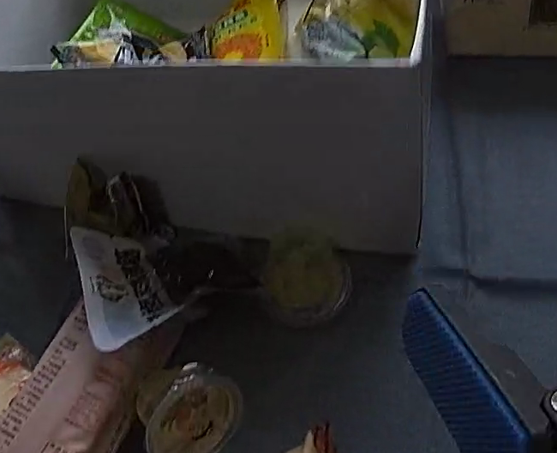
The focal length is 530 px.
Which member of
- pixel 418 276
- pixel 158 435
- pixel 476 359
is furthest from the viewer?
pixel 418 276

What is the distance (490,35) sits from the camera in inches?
12.16

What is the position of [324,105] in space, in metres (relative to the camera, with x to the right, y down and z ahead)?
(0.017, -0.043, 0.187)

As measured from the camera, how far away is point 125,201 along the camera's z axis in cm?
25.3

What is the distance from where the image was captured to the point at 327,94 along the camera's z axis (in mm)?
182

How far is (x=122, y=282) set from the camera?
0.230 metres

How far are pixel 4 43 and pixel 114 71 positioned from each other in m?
0.191

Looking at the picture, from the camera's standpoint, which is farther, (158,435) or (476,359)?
(158,435)

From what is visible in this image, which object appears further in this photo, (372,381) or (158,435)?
(372,381)

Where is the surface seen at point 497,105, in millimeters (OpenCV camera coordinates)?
(139, -69, 303)

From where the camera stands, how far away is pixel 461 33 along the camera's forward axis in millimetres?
312

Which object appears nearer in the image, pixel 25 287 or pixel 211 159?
pixel 211 159

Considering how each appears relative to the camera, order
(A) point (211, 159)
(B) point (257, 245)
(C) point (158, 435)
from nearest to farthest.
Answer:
(C) point (158, 435)
(A) point (211, 159)
(B) point (257, 245)

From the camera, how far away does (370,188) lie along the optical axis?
222 mm

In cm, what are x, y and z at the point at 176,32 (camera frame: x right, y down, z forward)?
(-7.9, -15.3, 39.3)

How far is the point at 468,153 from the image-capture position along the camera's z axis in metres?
0.289

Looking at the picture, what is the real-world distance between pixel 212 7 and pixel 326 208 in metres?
0.233

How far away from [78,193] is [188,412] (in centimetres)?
12.4

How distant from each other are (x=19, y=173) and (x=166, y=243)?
107mm

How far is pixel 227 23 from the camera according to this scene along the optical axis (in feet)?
1.116

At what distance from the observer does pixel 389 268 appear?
0.261 metres

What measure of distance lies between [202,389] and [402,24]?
0.653ft

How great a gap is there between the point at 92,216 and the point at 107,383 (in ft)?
0.274
